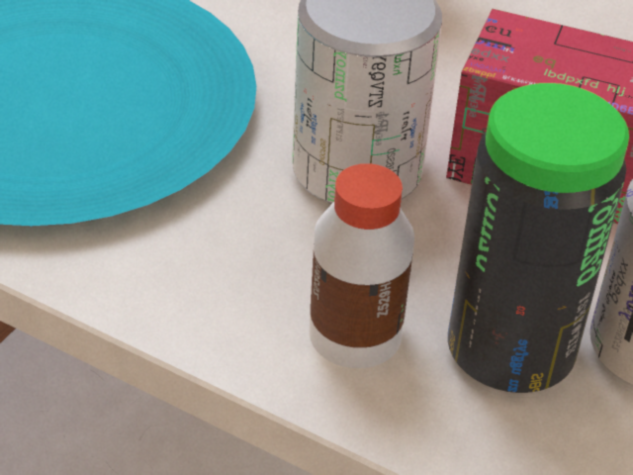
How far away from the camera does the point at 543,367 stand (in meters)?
0.614

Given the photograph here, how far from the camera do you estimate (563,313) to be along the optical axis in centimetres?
59.0

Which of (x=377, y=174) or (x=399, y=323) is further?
(x=399, y=323)

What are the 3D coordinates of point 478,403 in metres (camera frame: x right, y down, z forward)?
(0.077, 0.079, 0.627)

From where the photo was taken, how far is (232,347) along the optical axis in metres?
0.646

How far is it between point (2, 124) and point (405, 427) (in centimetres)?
30.4

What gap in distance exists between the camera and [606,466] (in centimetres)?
60.3

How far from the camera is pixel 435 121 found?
2.563 feet

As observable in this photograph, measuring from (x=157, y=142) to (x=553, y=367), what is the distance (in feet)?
0.872

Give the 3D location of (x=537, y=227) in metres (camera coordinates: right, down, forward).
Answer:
(0.093, -0.004, 0.552)

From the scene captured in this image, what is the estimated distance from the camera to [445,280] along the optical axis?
0.686 meters

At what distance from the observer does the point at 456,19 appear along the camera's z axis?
33.81 inches

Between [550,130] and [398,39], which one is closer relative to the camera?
[550,130]

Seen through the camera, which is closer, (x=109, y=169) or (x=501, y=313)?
(x=501, y=313)

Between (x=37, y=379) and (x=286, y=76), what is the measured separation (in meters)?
0.932

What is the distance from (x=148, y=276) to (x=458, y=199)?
7.02 inches

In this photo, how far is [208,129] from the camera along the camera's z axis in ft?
2.456
